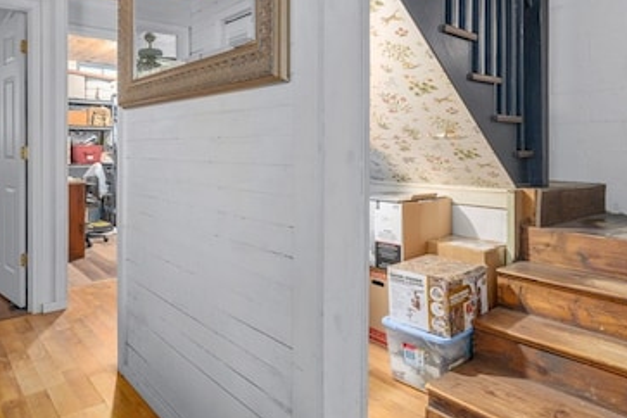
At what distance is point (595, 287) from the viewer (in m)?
2.18

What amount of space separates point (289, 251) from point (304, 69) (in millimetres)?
450

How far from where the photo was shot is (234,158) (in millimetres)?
1360

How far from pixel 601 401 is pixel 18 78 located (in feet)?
11.0

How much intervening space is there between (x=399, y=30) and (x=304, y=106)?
106 cm

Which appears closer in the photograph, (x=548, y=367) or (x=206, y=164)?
(x=206, y=164)

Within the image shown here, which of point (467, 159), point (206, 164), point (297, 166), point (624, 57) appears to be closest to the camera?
point (297, 166)

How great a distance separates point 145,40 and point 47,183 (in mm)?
1460

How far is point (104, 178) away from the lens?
5.37 meters

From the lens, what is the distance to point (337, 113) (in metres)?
1.09

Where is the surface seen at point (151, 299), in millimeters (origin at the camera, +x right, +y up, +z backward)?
(-672, -367, -1865)

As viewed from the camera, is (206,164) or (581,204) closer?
(206,164)

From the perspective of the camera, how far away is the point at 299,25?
43.2 inches

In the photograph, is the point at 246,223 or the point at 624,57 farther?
the point at 624,57

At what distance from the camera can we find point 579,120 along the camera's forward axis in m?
3.53

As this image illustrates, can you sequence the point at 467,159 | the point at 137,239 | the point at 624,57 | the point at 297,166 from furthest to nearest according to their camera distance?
1. the point at 624,57
2. the point at 467,159
3. the point at 137,239
4. the point at 297,166

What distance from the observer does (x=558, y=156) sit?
12.0ft

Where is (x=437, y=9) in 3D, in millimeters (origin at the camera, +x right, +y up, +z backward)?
(497, 831, -1956)

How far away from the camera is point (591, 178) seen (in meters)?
3.53

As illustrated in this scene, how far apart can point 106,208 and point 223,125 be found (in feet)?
16.3

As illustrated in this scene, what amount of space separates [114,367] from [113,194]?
390 centimetres

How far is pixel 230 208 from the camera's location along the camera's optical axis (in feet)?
4.56

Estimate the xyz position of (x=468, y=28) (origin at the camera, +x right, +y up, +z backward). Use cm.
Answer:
(67, 82, -215)
